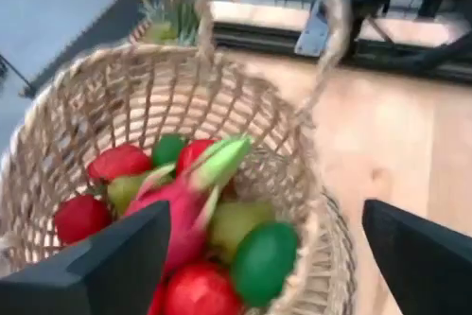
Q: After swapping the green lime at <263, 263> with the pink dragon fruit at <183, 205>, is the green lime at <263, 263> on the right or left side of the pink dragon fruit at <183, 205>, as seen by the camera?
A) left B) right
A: A
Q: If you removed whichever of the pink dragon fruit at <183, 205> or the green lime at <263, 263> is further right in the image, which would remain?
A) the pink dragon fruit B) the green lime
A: A
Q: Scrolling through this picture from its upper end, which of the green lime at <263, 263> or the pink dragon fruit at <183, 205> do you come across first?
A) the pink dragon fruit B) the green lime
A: A
